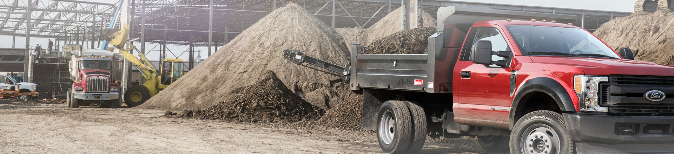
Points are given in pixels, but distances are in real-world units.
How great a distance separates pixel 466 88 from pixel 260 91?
33.9 ft

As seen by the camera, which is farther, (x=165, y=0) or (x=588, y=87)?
(x=165, y=0)

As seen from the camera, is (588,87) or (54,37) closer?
(588,87)

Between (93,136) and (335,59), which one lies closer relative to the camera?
(93,136)

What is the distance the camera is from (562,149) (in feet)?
14.4

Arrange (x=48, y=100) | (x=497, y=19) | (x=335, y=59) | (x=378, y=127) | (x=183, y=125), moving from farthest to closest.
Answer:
(x=48, y=100)
(x=335, y=59)
(x=183, y=125)
(x=378, y=127)
(x=497, y=19)

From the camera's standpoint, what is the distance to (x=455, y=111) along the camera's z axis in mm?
5891

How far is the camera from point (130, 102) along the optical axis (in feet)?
69.8

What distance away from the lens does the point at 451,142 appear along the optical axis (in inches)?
342

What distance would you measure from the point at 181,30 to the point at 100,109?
12.2 m

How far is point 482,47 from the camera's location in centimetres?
500

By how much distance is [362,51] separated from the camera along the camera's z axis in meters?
8.48

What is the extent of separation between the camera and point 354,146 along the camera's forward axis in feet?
27.6

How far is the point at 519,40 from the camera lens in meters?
5.30

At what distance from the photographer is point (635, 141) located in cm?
415

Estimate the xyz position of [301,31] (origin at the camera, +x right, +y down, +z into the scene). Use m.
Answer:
(-1.80, -2.31, 23.11)

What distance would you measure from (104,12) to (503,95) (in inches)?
1490

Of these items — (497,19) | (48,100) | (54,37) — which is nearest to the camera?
(497,19)

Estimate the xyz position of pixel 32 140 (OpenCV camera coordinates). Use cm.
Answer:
(-577, 119, 868)

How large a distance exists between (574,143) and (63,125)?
39.0 ft

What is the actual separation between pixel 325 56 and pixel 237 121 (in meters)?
8.60

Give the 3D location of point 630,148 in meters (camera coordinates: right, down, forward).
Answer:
(2.70, 0.65, 4.21)

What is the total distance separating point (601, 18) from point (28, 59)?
3666 cm
